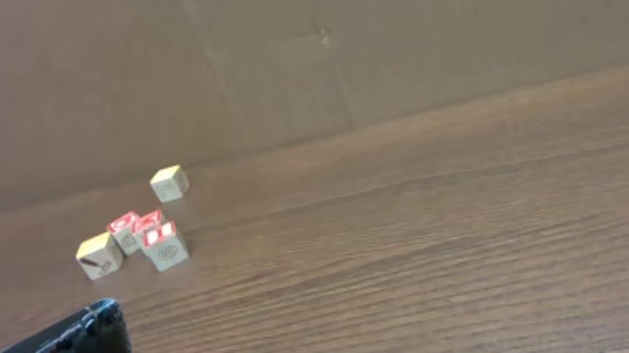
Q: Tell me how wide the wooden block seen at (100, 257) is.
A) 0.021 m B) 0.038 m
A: B
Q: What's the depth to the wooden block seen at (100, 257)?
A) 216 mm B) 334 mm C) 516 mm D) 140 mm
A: C
